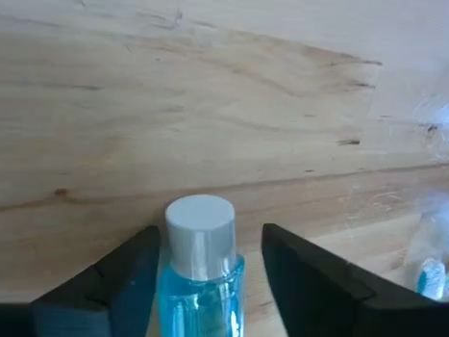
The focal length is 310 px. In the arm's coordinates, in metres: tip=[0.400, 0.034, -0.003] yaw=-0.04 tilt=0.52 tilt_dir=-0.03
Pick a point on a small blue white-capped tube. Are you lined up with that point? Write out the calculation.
Small blue white-capped tube: pixel (199, 274)
Going straight down, the gripper lands at: (212, 230)
Gap right in the image ≈ -0.012 m
Gap up in the image ≈ -0.006 m
Image right, in the arm's axes = (cos(yaw), sin(yaw)) = (cos(-0.04), sin(-0.04)) = (0.999, -0.040)
Image up, in the arm's axes = (-sin(yaw), cos(yaw)) = (0.040, 0.999)
Move = gap right × image right + gap up × image up = -0.012 × (0.999, -0.040) + (-0.006) × (0.040, 0.999) = (-0.012, -0.006) m
Target = tip + move = (0.400, 0.034) + (-0.012, -0.006) = (0.388, 0.028) m
Distance to move = √((-0.012)² + (-0.006)²) = 0.013 m
Lined up (within 0.02 m)? 0.013 < 0.02, so yes
